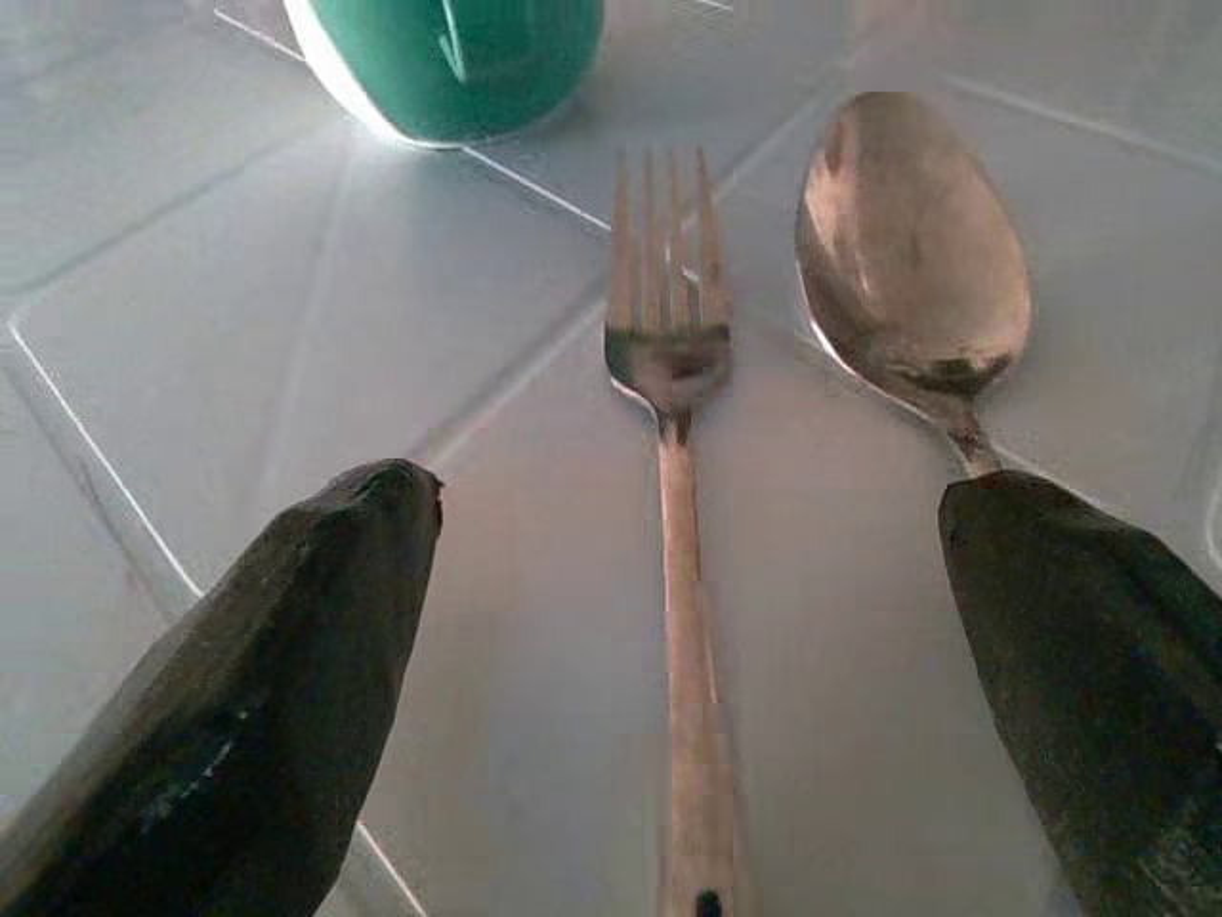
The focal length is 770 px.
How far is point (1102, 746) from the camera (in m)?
0.067
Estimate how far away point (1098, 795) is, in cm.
6.8
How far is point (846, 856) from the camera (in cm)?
8.6
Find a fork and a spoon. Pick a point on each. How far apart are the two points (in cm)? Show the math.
Fork: pixel (665, 363), depth: about 14.0 cm
Spoon: pixel (913, 249), depth: about 13.3 cm
Offset across the image: about 4.7 cm
Depth offset = 14.0 - 13.3 = 0.7 cm
Distance = sqrt(offset across the image^2 + depth offset^2) = sqrt(4.7^2 + 0.7^2) = 4.8 cm
